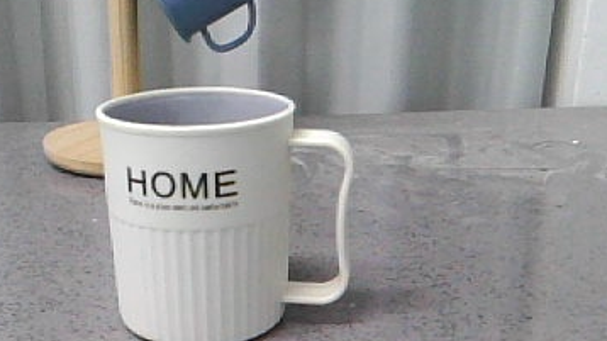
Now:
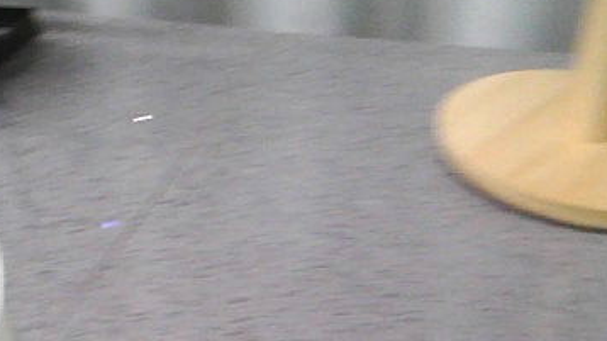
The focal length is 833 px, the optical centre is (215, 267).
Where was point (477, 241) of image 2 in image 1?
[60, 188]
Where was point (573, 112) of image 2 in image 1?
hidden
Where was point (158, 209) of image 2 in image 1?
out of view
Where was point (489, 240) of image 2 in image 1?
[67, 186]
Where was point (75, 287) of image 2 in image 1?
out of view
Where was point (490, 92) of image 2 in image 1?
[78, 129]
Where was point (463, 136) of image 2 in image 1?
[57, 146]
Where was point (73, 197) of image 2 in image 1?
out of view
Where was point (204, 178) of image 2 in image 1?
out of view
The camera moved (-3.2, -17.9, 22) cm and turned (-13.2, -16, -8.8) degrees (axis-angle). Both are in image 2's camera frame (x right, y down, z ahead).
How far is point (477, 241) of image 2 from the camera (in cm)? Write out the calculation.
Match in image 1: (60, 188)
Lens distortion: small
With the camera's turn undone = (60, 188) rotated by (13.2, 16, 8.8) degrees = (323, -18)
Parallax in y = -18 - 241 = -259 px
Pixels from centre = -18 - 267 = -285 px
Depth = (focal length * move down - pixels from centre * move ahead) / parallax = (833 * (-17.9) - (-285) * 22) / (-259) = (-14910.7 - (-6270)) / (-259) = -8640.7 / (-259) = 33.4 cm
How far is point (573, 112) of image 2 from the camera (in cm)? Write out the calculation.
Match in image 1: hidden, so can't triangulate
Depth by eye ~ 37.5 cm
